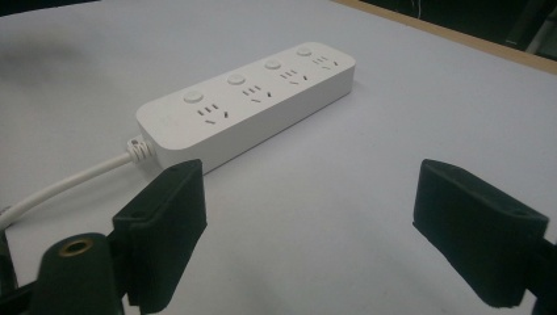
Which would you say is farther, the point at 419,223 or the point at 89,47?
the point at 89,47

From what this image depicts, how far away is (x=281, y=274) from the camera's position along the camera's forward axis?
6.28 inches

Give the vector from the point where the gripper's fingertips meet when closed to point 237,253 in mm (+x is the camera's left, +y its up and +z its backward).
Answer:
(33, -48, -55)

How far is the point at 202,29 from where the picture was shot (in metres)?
0.40

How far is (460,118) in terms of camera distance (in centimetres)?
26.5

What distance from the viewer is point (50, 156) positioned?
0.22 meters

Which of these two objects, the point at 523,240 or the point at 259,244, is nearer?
the point at 523,240

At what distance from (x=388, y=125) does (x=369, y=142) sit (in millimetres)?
33

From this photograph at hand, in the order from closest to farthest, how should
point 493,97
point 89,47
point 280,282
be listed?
point 280,282, point 493,97, point 89,47

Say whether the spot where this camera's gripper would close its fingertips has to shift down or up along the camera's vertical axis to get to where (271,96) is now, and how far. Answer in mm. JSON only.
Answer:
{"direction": "up", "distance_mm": 58}

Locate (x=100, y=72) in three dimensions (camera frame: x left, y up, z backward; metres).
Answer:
(0.195, 0.094, -0.312)

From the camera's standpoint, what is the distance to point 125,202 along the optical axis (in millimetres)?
189

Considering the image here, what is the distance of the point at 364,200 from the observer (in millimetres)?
198

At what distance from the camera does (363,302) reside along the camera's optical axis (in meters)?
0.15

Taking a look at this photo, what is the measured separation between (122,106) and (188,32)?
18.0 centimetres

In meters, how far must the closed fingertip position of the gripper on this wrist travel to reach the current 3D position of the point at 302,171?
0.10

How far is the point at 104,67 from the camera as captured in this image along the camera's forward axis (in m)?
0.32

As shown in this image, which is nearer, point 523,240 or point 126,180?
point 523,240

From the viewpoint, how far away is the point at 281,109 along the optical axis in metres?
0.23

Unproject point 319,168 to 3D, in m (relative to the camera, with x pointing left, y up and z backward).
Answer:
(-0.032, -0.008, -0.217)

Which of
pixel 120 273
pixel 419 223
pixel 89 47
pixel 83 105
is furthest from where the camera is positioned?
pixel 89 47

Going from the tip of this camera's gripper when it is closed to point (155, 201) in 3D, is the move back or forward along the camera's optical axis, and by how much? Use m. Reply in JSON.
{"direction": "back", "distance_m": 0.040}

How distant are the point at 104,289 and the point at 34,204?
0.17 metres

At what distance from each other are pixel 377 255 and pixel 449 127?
0.15 meters

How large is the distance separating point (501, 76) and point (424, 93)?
10.8 cm

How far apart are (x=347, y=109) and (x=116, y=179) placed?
20.5cm

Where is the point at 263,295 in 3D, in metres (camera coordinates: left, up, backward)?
(0.007, -0.074, -0.152)
